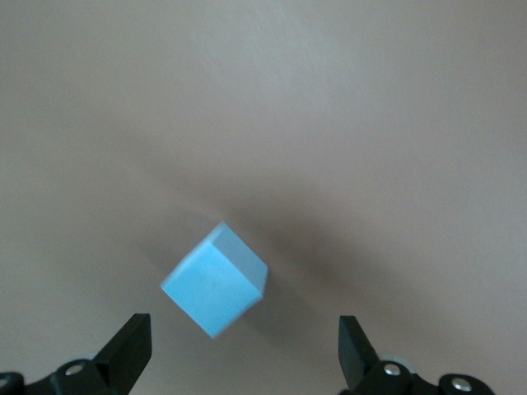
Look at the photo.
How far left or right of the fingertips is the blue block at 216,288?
Estimate: 0.025 metres left.

